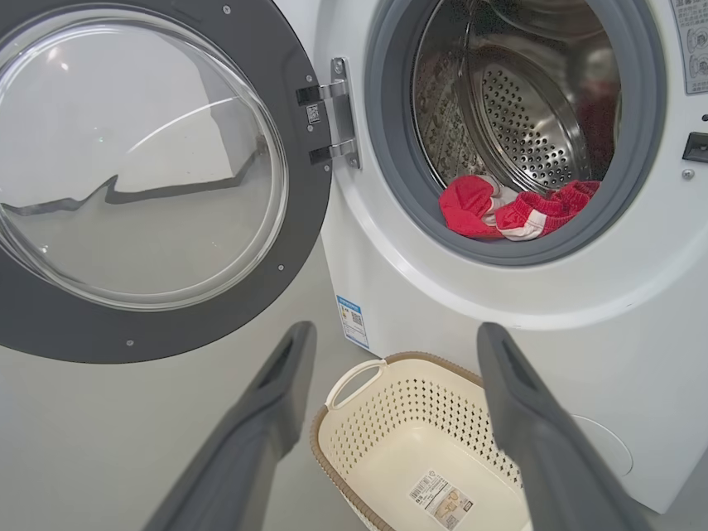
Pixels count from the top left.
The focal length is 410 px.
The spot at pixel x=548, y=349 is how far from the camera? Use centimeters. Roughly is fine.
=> 44 centimeters
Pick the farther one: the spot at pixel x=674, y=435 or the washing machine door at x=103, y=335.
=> the washing machine door at x=103, y=335
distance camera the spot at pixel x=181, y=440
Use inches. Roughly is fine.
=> 26 inches
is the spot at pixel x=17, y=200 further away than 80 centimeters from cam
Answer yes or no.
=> no
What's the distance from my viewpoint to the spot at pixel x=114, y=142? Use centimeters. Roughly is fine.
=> 39 centimeters
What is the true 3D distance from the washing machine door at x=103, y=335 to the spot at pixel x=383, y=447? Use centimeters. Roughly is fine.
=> 39 centimeters
